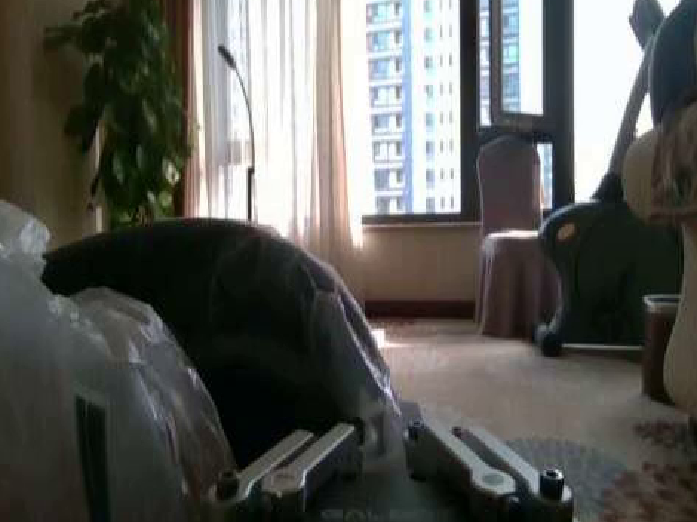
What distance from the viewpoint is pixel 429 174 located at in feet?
11.153

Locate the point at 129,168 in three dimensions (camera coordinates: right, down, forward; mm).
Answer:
(-1271, -404, 2786)

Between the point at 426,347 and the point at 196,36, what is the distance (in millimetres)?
2456

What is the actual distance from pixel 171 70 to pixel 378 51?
142.8 cm

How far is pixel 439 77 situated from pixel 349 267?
1.187m

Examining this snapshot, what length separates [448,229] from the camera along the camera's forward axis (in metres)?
3.219

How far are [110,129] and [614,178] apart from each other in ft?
8.868

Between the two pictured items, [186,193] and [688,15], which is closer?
[688,15]

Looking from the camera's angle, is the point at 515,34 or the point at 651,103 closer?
the point at 651,103

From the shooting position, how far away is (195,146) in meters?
3.289

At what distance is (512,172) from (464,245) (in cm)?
45.7

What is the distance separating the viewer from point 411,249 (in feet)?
10.770

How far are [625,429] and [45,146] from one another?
3095mm

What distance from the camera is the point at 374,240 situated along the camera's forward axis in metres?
3.351

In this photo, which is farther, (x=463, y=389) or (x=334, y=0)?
(x=334, y=0)

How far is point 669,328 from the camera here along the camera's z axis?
153.5 centimetres

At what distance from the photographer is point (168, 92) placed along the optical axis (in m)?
2.994

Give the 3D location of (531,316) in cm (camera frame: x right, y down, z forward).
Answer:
(98.0, 22.3, 258.1)

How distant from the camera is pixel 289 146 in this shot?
3403mm

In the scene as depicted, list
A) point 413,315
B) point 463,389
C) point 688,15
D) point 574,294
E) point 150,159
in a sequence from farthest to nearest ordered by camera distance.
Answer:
point 413,315
point 150,159
point 574,294
point 463,389
point 688,15

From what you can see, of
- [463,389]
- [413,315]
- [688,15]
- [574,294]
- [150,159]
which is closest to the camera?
[688,15]

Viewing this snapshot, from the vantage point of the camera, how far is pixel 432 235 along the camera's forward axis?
324.7 cm

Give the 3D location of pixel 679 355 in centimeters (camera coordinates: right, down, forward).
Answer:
(89.9, 19.2, 130.3)
